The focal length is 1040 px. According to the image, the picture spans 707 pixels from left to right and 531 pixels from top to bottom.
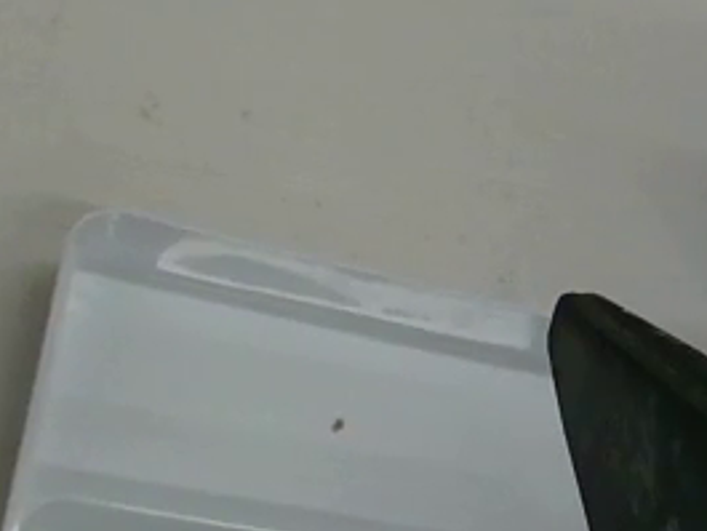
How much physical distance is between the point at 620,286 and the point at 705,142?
11.7cm

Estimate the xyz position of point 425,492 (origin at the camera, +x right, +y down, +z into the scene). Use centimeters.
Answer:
(2.7, 8.6, 40.7)

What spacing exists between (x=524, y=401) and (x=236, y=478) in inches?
5.13

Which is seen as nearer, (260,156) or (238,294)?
(238,294)

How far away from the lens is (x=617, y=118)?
0.540m

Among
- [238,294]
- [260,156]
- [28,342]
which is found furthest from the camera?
[260,156]

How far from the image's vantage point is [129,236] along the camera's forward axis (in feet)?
1.218

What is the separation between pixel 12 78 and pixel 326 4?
160 millimetres

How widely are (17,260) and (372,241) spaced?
0.491ft

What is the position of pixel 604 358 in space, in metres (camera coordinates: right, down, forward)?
(0.030, 0.011, 0.130)

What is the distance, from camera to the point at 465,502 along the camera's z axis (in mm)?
412

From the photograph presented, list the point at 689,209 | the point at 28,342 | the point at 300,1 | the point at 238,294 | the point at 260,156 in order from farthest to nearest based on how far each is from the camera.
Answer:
the point at 689,209 → the point at 300,1 → the point at 260,156 → the point at 238,294 → the point at 28,342

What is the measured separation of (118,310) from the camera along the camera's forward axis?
15.28 inches

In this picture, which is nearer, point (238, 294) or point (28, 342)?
point (28, 342)

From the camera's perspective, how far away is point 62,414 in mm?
364

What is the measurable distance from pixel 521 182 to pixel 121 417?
224 mm

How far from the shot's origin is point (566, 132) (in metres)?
0.521

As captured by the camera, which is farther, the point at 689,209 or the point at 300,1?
the point at 689,209

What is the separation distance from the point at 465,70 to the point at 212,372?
212 mm

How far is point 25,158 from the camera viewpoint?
1.321ft

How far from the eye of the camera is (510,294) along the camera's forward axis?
46.5cm

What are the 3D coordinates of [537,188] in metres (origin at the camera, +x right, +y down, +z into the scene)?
(0.086, -0.037, 0.498)

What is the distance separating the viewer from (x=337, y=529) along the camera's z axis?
387 millimetres
